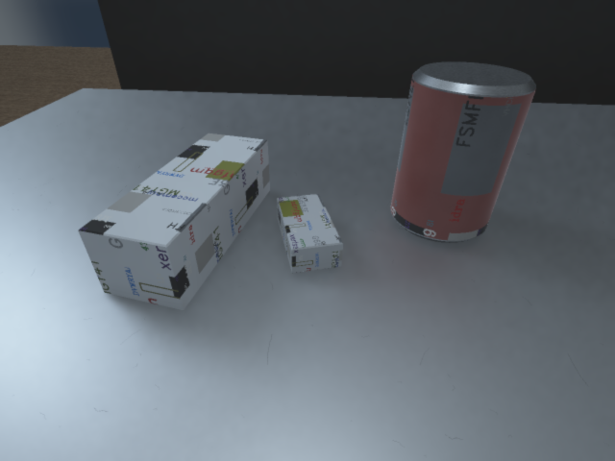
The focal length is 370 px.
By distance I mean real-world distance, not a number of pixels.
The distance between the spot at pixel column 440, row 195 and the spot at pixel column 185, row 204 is 16 cm.
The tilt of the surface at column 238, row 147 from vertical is 90 deg.
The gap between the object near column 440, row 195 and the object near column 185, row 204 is 11 cm.
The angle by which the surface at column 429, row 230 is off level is 90 deg.
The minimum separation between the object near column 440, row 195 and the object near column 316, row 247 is 6 cm.
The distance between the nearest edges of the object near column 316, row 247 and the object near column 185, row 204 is 2 cm.
